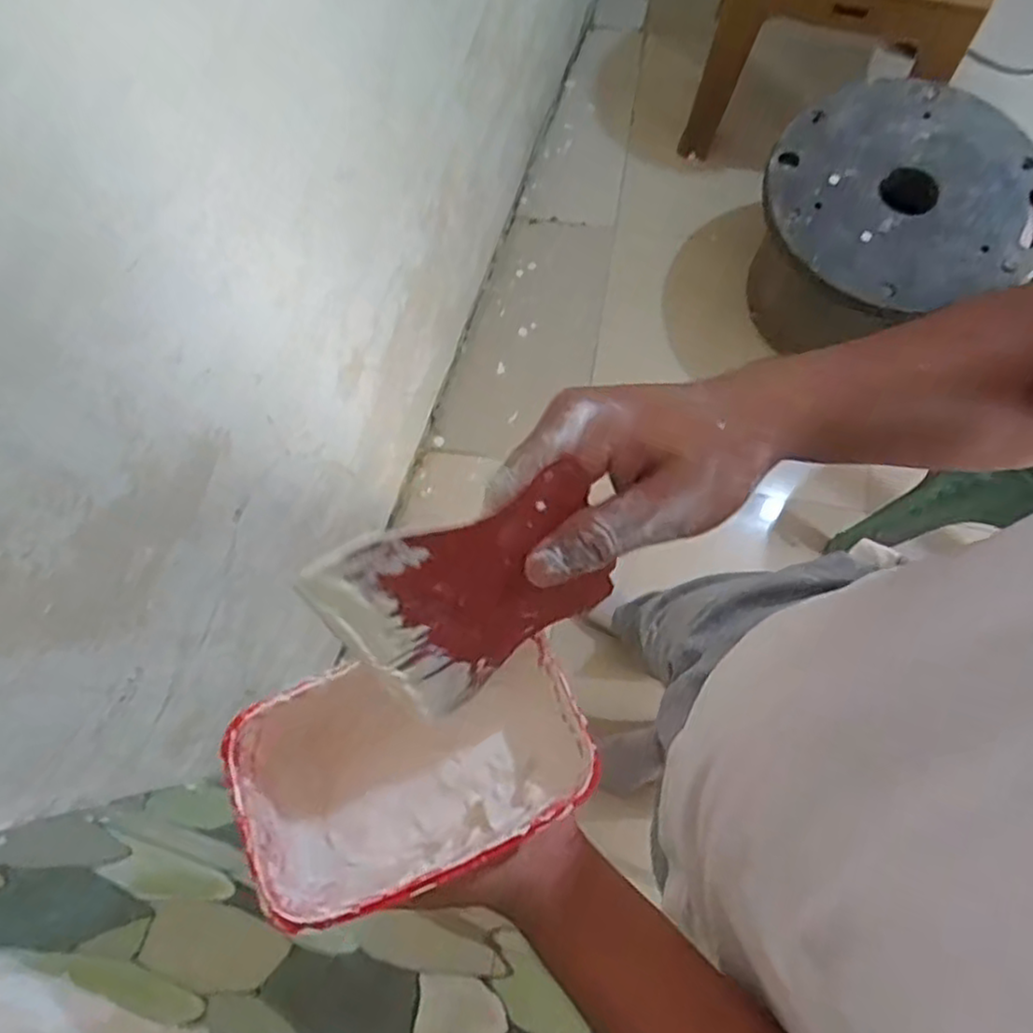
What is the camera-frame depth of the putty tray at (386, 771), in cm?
34.2
